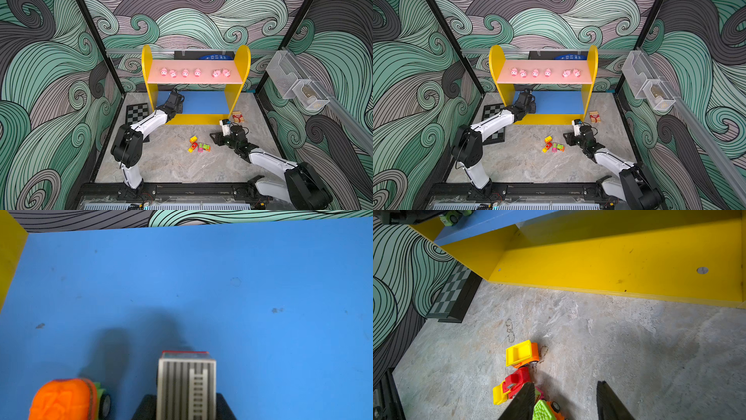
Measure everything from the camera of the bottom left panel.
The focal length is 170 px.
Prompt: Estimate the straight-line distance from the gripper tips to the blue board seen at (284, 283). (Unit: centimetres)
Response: 12.3 centimetres.

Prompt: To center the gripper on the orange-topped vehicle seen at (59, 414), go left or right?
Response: Left.

